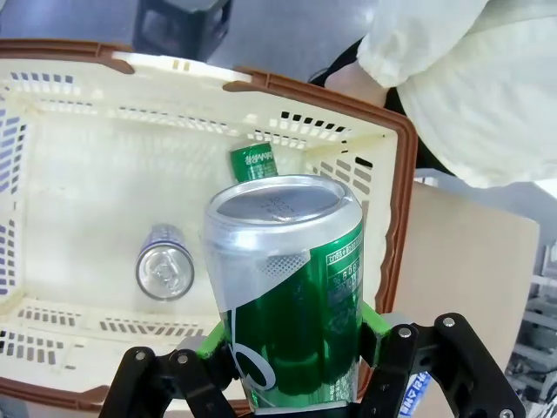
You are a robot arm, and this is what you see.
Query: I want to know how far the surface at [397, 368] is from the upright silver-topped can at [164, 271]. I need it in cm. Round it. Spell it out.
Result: twenty-one centimetres
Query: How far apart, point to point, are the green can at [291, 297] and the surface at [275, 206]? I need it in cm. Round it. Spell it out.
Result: three centimetres
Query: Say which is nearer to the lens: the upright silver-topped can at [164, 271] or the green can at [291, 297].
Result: the green can
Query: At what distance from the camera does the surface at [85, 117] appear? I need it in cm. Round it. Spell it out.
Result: thirty-two centimetres
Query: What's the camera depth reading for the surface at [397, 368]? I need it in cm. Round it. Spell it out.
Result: nine centimetres
